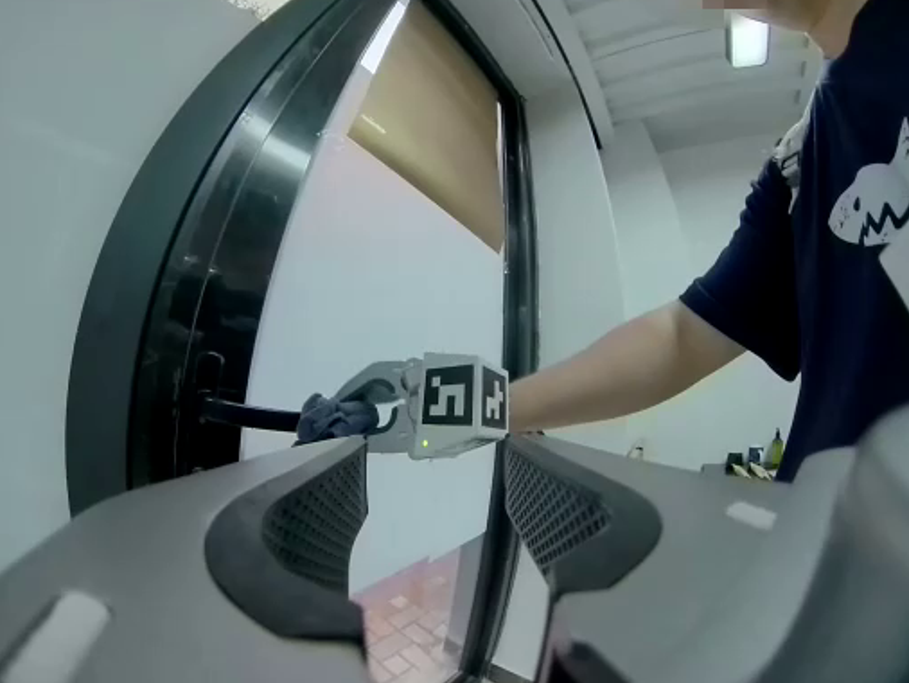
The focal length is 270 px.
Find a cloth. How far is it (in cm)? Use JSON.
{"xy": [326, 419], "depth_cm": 25.8}
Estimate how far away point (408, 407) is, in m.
0.249
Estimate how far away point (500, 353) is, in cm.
77.6
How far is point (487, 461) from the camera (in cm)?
67.8
